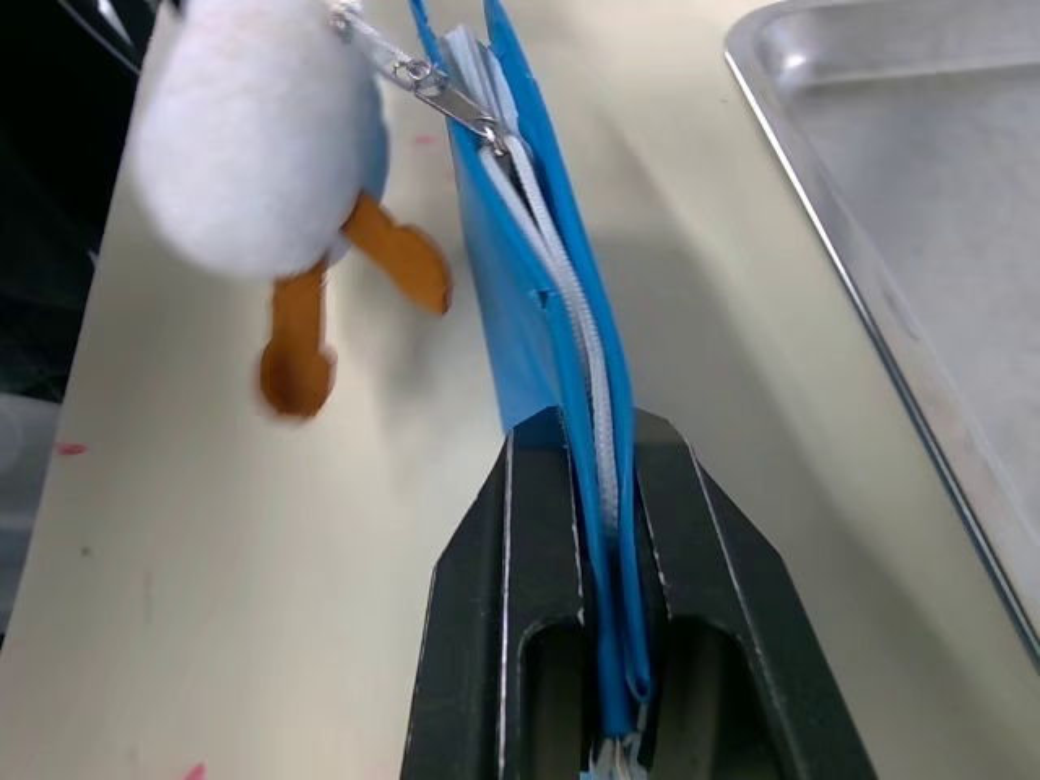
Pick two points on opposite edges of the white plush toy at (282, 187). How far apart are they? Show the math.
Actual span ≈ 4.9 cm
Endpoints: (181, 251), (384, 125)
Span in the image = √((384 - 181)² + (251 - 125)²) = 239 px
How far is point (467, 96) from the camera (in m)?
0.13
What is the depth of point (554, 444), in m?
0.07
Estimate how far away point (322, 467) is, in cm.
17.0
